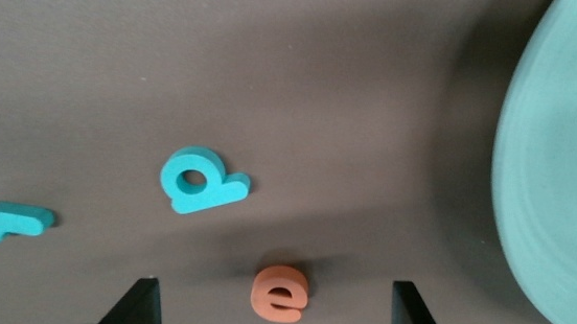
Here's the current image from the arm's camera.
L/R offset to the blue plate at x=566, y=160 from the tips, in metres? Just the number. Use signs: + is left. -0.11
